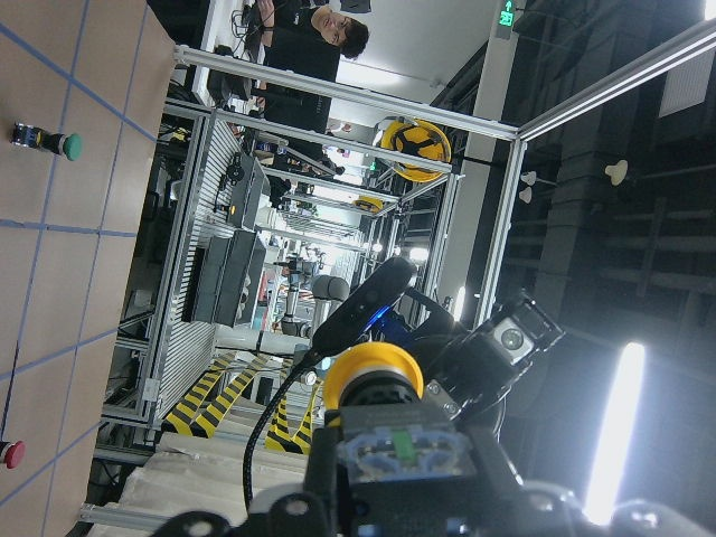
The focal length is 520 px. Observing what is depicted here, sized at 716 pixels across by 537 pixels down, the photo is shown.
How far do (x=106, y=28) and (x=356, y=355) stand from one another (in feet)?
3.07

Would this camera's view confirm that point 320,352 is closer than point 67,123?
Yes

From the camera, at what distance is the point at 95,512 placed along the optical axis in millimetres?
1169

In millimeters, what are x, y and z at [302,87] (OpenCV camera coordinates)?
(-153, -455, 1311)

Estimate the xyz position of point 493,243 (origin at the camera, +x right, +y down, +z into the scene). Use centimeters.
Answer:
(35.7, -6.6, 141.0)

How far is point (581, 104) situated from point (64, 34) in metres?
0.95

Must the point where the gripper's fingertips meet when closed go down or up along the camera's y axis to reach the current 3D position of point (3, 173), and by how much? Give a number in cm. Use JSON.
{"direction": "up", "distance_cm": 18.6}

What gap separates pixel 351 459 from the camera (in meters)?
0.13

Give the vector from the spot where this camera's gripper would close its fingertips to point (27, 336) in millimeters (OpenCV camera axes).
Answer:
(-569, 56, 696)

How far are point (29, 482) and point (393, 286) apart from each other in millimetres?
988

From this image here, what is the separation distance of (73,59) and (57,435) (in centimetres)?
73.2

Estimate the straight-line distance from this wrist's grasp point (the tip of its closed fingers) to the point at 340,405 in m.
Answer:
0.03

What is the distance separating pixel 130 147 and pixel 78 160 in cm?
22.5

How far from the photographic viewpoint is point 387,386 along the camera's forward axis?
0.604 feet

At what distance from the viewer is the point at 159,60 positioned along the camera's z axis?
117.7 cm

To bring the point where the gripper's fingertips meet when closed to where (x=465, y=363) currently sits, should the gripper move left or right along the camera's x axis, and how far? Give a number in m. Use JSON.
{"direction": "right", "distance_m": 0.038}

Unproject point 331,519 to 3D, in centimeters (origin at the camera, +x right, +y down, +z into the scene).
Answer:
(-0.7, 5.7, 11.6)

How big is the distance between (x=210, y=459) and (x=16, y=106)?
1.61m

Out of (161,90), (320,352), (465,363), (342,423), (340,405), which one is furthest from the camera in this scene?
(161,90)

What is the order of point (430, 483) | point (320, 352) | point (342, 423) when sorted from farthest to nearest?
point (320, 352) → point (342, 423) → point (430, 483)

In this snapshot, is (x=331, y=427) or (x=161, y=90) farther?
(x=161, y=90)

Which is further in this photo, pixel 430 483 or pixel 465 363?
pixel 465 363

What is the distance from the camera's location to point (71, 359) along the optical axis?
104.8 cm

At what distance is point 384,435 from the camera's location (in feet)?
0.46

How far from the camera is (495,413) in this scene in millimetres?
248

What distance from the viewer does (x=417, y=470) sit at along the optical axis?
0.13m

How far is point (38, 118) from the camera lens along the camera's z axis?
2.461ft
